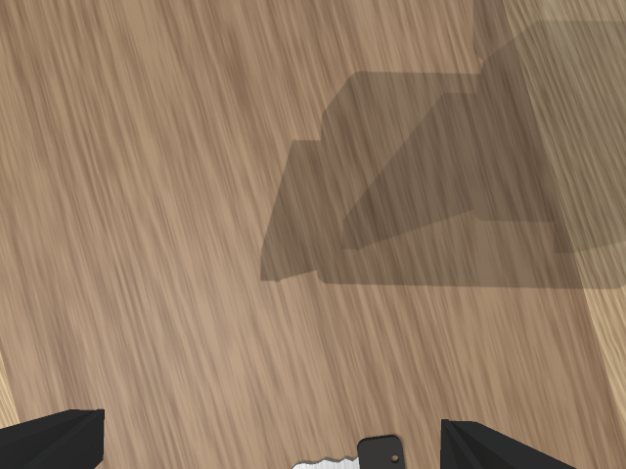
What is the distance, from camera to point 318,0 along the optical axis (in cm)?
25.0

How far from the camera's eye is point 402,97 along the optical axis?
250mm

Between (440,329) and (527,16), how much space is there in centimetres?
16.5

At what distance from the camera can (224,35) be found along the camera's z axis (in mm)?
250

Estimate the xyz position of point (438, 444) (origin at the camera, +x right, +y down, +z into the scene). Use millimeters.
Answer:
(63, 105, 249)

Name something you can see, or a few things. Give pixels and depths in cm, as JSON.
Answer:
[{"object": "key", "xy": [367, 456], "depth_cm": 24.5}]

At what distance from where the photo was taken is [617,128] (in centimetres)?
25.1

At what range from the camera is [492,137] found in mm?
250

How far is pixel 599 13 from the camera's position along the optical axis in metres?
0.25

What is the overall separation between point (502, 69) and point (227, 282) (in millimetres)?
176

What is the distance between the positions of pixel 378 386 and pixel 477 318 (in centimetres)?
6.1

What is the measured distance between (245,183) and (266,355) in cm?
8.7

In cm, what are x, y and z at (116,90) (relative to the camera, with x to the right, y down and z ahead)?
(-9.9, -7.2, 24.9)

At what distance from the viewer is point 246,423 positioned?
248 millimetres

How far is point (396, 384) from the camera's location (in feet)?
0.82
